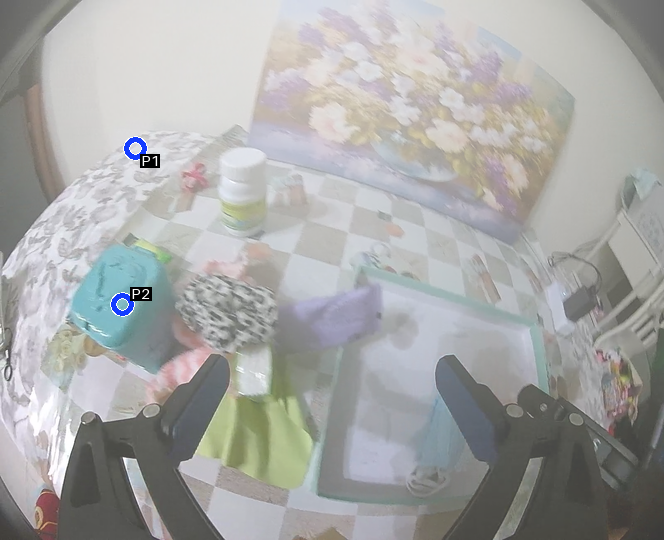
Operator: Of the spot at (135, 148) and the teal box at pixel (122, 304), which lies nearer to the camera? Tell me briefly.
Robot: It's the teal box at pixel (122, 304).
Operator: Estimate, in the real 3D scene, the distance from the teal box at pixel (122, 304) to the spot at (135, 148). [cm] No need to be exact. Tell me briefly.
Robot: Estimated: 54 centimeters.
